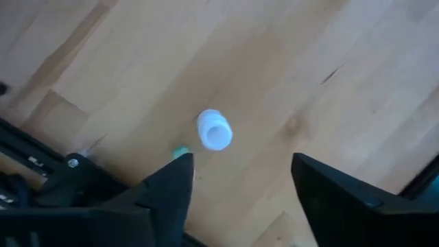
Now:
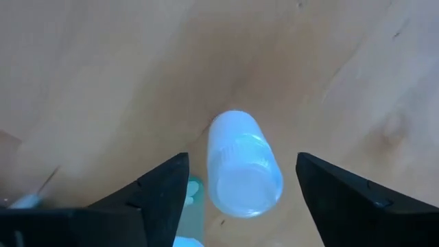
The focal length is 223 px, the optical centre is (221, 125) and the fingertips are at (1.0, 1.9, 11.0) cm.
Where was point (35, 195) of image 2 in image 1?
[87, 150]
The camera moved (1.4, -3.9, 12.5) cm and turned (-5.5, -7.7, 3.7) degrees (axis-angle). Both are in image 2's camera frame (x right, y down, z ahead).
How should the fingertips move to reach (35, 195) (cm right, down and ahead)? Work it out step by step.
In image 1: (87, 150)
Lens distortion: small
Without the rotation = (87, 150) rotated by (5.5, 7.7, -3.7) degrees = (127, 135)
Shift in x = 127 - 35 = 92 px
Pixels from centre = 127 - 221 = -94 px
Depth = (focal length · move right - pixels from centre · move ahead) / shift = (223 · 1.4 - (-94) · 12.5) / 92 = (312.2 - (-1175)) / 92 = 1487.2 / 92 = 16.2 cm
Right of the camera ≈ -13.7 cm
Down from the camera ≈ 5.1 cm
From the fingertips = (right, down, depth) - fingertips = (-13.7, 5.1, 16.2) - (1.0, 1.9, 11.0) = (-14.7, 3.2, 5.2) cm
If I closed now, would that point be between the fingertips? no
